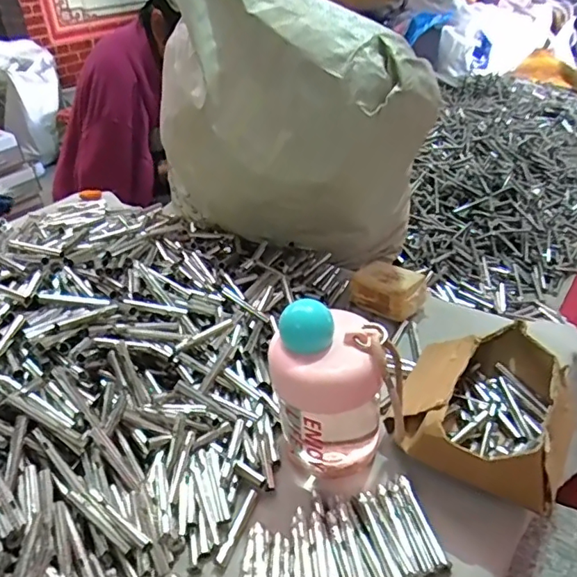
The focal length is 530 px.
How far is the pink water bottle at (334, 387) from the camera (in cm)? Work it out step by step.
Opposite edges: (319, 301), (319, 476)
Physical size ≈ 14.3 cm
Size in the image = 476 − 301 = 175 px
Depth = focal length × physical size ÷ size in the image = 530 × 14.3 ÷ 175 = 43.3 cm
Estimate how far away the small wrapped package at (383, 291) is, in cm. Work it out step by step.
Opposite edges: (350, 279), (424, 302)
Physical size ≈ 9.4 cm
Size in the image = √((424 − 350)² + (302 − 279)²) = 77 px
Depth = focal length × physical size ÷ size in the image = 530 × 9.4 ÷ 77 = 64.7 cm
